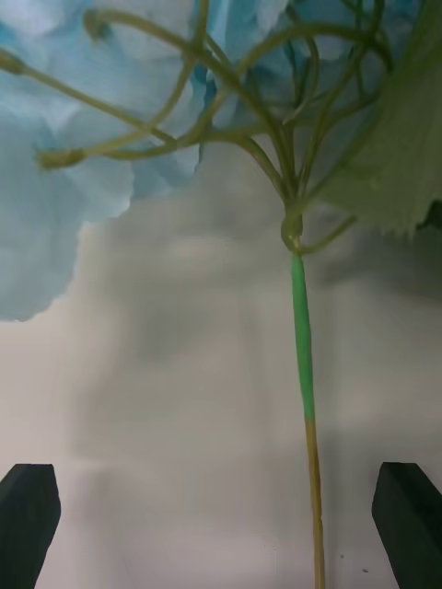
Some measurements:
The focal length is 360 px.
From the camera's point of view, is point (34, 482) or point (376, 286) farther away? point (376, 286)
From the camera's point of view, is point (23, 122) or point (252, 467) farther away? point (252, 467)
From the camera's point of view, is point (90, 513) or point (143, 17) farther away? point (90, 513)
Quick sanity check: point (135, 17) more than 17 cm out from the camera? nope
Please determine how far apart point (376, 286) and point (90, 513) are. about 12.0 cm
